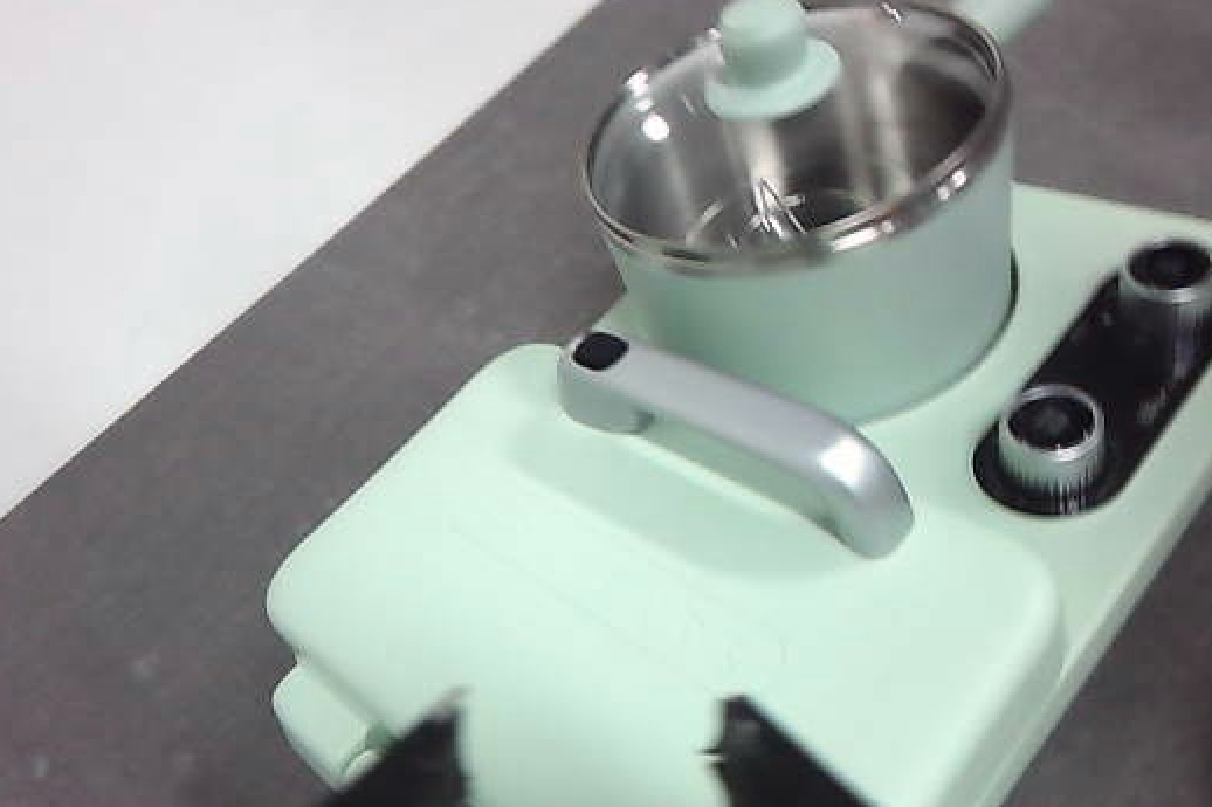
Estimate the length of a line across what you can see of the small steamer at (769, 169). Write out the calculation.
Real size ≈ 16.1 cm
Opposite edges: (588, 147), (1008, 198)
Apparent size = √((1008 - 588)² + (198 - 147)²) = 423 px
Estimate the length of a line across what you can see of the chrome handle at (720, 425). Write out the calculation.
Real size ≈ 13.8 cm
Opposite edges: (564, 351), (913, 516)
Apparent size = √((913 - 564)² + (516 - 351)²) = 386 px
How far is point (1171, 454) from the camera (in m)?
0.36
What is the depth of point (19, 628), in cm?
58.3
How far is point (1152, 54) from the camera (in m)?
0.59
